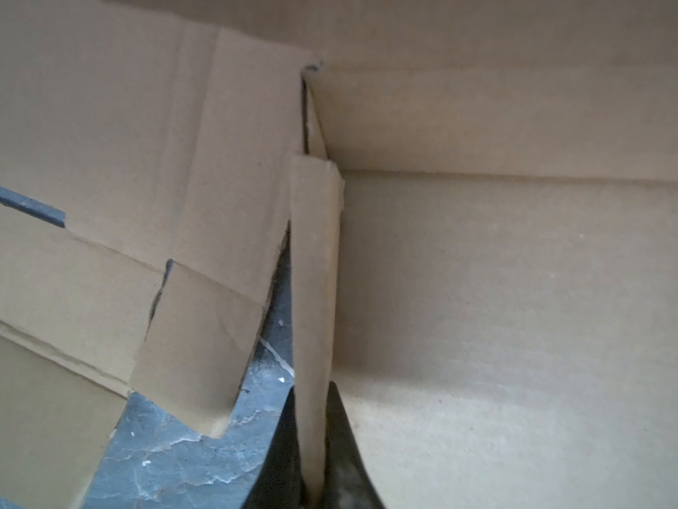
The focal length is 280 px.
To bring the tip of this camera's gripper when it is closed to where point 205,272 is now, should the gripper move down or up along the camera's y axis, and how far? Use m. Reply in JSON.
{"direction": "up", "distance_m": 0.040}

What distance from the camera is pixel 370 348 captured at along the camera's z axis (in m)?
0.108

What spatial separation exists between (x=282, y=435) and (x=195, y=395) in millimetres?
48

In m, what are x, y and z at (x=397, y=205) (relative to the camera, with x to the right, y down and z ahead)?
(0.019, -0.016, 0.099)

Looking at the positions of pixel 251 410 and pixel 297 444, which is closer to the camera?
pixel 297 444

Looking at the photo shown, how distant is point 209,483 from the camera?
0.419 ft

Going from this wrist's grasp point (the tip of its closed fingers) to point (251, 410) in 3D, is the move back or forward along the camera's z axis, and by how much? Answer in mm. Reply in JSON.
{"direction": "forward", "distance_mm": 24}

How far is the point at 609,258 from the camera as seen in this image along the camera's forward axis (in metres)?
0.095

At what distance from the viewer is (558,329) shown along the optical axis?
0.100m

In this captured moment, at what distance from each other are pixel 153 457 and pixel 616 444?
0.180 meters

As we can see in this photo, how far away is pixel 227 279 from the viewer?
0.106 metres

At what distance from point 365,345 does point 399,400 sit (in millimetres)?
23

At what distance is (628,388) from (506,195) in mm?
69

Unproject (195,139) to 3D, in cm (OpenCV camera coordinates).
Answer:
(-5.4, -4.0, 10.0)

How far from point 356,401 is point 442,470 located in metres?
0.038

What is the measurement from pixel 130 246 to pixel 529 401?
0.158 meters

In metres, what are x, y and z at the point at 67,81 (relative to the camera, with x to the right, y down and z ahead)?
(-0.109, -0.065, 0.101)

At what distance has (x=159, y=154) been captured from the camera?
103 mm

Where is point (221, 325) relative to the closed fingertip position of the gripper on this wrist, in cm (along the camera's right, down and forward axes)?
(-3.5, -2.2, 0.8)

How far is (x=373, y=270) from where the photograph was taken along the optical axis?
103mm

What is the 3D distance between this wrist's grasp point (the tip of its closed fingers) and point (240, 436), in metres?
0.050

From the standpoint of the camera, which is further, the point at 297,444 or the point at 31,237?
the point at 31,237

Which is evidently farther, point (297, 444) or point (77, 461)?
point (77, 461)

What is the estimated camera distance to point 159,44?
96 millimetres

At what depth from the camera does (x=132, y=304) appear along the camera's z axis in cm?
11.4
